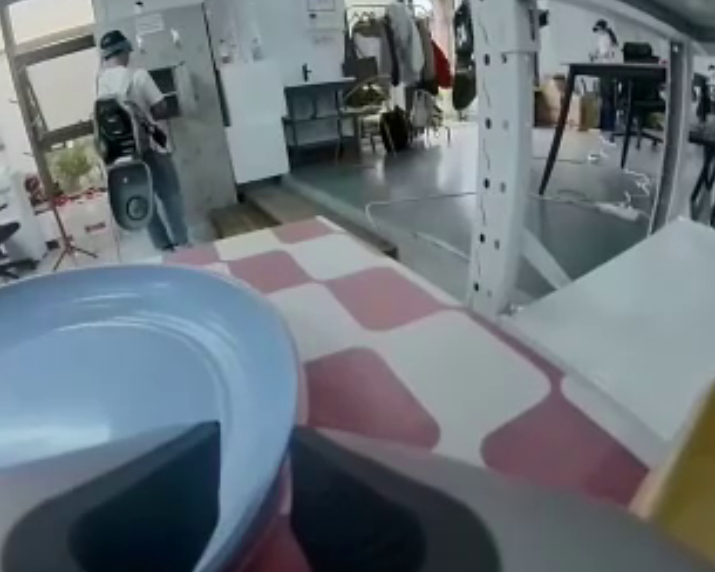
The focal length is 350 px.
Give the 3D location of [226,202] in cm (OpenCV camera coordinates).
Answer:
(-114.1, -74.0, 291.4)

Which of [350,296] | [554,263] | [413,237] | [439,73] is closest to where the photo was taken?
[350,296]

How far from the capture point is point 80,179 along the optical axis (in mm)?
2646

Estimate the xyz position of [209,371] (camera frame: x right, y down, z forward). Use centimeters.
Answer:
(-6.5, 4.0, 14.8)

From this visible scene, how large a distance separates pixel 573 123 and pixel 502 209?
5.808 metres

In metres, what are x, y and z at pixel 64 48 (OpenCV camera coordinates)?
(-2.574, -2.236, 2.105)

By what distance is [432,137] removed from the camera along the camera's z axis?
414.1 centimetres

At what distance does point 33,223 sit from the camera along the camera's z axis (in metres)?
2.273

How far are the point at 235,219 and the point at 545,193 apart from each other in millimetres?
2130

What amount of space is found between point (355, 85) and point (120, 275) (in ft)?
12.342

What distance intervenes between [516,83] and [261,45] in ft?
10.072

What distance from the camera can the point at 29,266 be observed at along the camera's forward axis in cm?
222.2

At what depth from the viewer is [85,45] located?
220.6 centimetres

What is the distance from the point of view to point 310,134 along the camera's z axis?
3341mm

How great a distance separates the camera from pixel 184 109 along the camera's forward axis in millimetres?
2363

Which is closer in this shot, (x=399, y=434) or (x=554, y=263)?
(x=399, y=434)

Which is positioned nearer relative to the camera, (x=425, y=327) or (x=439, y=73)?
(x=425, y=327)

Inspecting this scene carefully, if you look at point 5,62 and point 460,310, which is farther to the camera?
point 5,62

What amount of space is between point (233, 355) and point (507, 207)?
0.304 m

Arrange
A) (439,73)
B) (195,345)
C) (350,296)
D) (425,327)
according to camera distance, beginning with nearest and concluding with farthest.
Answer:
(195,345), (425,327), (350,296), (439,73)

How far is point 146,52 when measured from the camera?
2073mm

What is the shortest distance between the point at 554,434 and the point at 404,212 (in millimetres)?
1934

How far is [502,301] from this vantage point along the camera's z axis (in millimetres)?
403
